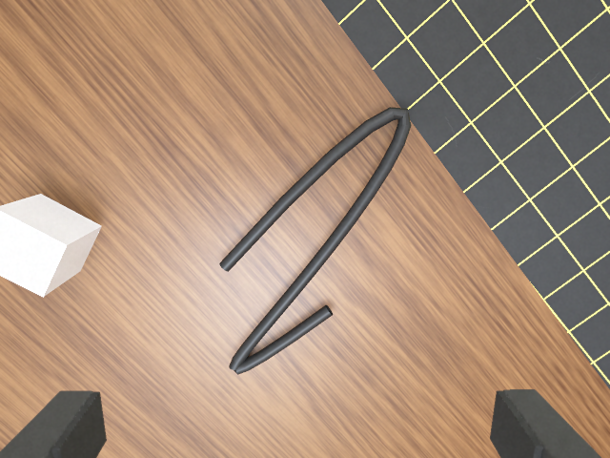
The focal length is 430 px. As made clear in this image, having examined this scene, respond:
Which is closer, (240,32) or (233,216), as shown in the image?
(240,32)

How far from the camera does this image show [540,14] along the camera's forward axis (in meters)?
0.197

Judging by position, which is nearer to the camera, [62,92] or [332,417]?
[62,92]

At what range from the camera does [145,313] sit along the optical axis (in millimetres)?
235

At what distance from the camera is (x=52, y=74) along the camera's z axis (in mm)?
204

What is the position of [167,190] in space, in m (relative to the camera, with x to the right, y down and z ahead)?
(-0.069, -0.019, 0.218)

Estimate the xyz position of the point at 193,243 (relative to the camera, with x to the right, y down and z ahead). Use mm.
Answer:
(-57, 8, 225)

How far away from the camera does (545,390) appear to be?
0.808 ft

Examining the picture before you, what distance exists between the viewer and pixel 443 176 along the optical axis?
0.215 metres

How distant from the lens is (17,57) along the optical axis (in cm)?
20.2

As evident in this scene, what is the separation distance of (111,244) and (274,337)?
3.88 inches

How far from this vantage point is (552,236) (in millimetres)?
223

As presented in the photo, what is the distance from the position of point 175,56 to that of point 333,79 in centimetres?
7.4

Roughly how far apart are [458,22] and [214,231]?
152mm

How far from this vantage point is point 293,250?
8.88 inches

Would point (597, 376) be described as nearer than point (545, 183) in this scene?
No

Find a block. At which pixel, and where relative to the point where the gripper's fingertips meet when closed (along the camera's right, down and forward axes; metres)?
(43, 242), offset (-0.113, -0.039, 0.084)

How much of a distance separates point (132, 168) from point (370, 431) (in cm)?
19.7
